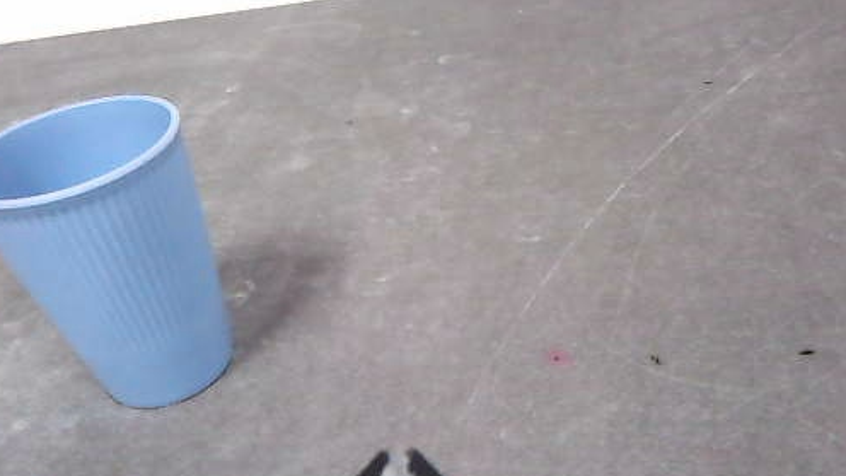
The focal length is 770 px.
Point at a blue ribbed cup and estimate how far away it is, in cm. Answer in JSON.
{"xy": [84, 197], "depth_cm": 24.7}
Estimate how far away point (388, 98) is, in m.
0.527
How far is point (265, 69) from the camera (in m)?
0.612
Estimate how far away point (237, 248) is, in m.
0.408
